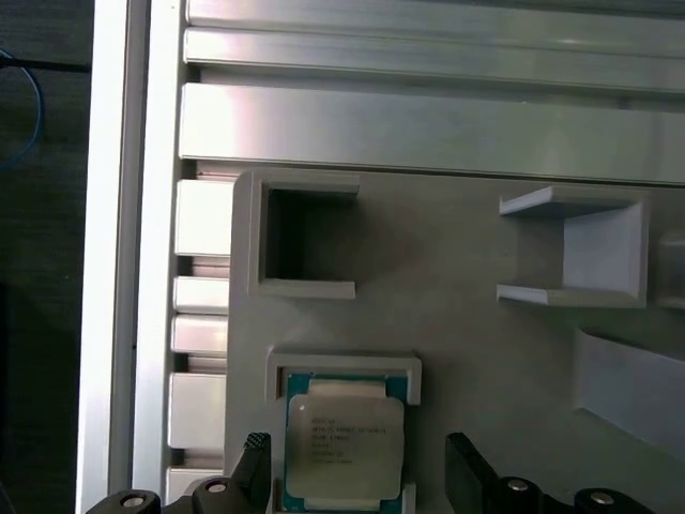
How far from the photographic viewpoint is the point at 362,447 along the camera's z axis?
15.4cm

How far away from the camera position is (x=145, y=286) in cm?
17.3

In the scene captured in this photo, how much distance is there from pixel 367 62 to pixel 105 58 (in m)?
0.11

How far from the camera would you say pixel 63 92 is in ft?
3.29

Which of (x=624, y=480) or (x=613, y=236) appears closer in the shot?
(x=613, y=236)

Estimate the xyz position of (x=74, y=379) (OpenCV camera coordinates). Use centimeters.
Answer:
(-64.3, 28.0, 100.2)

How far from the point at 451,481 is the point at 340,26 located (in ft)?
0.57

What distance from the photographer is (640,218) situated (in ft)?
0.43

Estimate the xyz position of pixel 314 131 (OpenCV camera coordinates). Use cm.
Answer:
(-1.2, -5.4, 17.4)

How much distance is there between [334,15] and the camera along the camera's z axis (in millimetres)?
174

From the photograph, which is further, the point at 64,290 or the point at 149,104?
the point at 64,290

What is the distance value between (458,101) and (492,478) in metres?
0.14

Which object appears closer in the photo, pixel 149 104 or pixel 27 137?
pixel 149 104

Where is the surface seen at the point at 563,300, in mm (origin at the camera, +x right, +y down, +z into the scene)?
(69, 12, 132)

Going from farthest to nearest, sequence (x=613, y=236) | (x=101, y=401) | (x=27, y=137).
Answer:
(x=27, y=137), (x=101, y=401), (x=613, y=236)

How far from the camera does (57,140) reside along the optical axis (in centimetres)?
100.4

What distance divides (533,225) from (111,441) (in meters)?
0.20

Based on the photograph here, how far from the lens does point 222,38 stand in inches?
6.82

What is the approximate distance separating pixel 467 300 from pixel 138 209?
141 mm

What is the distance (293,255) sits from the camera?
168 mm

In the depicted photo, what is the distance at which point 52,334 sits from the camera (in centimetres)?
100.1

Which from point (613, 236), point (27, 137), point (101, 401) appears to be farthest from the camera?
point (27, 137)
